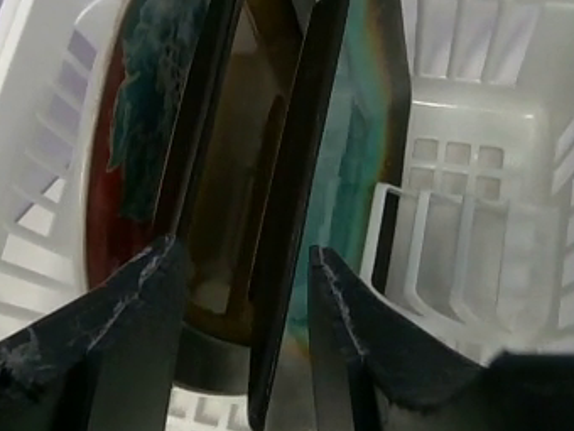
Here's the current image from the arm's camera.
the round red-rimmed plate at (140, 112) distance (gripper tips): 11 cm
remaining stroke from the jaw tips to the amber square plate at (243, 97): 11 cm
